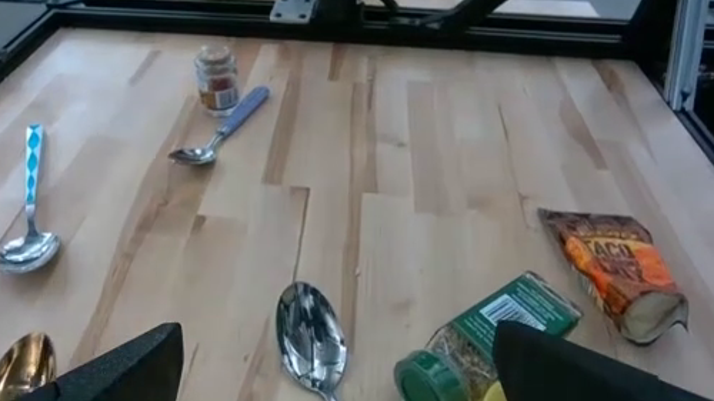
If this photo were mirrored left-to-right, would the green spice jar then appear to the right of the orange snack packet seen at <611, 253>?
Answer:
Yes
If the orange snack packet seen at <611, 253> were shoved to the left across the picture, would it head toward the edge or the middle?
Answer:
The middle
